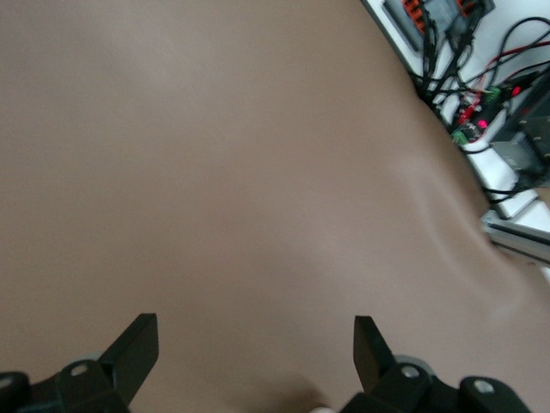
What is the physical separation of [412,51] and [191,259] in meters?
0.472

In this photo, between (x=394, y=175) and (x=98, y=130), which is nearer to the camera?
(x=98, y=130)

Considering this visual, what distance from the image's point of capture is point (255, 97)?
0.485 m

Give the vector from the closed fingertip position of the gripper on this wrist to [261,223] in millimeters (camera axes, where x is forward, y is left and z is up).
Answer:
(352, 14, 42)

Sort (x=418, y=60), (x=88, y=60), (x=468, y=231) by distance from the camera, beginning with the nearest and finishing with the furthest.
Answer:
(x=88, y=60), (x=418, y=60), (x=468, y=231)

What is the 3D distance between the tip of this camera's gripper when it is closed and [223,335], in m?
0.405

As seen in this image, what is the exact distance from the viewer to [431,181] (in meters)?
0.561

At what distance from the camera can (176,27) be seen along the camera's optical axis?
461 millimetres

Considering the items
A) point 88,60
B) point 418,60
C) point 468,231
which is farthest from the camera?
point 468,231

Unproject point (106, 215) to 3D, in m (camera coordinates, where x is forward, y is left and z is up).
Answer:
(0.481, 0.248, -0.008)

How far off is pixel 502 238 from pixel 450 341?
0.694ft

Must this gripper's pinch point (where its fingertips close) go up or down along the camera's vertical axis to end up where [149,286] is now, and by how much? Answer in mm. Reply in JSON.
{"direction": "down", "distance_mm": 53}

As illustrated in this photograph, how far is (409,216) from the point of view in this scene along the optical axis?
0.565m

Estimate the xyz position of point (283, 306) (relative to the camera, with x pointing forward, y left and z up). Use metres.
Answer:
(0.542, -0.009, -0.157)

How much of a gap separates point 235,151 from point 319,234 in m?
0.184

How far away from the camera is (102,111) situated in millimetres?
462

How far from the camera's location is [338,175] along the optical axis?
521 millimetres

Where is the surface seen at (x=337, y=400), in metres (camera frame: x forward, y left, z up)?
(0.575, -0.104, -0.331)

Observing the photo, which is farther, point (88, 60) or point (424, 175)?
point (424, 175)

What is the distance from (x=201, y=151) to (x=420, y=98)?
356 millimetres

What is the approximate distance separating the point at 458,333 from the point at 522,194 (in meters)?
0.278

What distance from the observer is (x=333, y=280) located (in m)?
0.550

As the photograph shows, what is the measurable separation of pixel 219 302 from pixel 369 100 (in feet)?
1.284

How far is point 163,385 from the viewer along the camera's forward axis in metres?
0.538

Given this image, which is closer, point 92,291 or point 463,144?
point 92,291

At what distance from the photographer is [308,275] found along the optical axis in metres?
0.541

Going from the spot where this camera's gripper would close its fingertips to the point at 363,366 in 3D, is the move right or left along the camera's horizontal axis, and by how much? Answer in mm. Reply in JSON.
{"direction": "right", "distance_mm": 45}
